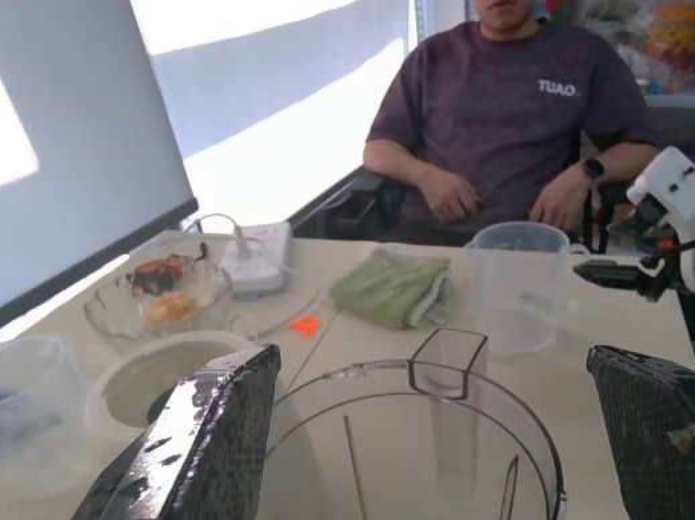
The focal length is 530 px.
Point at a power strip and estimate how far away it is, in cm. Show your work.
Location: (256, 272)
Edges: (222, 259), (288, 259)
Size in the image = 288 − 222 = 66 px
True size ≈ 9.0 cm
Distance from the camera = focal length × true size / size in the image = 530 × 9.0 / 66 = 72.3 cm
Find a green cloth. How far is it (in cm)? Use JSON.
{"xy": [387, 287], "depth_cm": 63.4}
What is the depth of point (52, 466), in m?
0.43
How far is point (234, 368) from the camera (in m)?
0.09
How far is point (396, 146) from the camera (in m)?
1.18
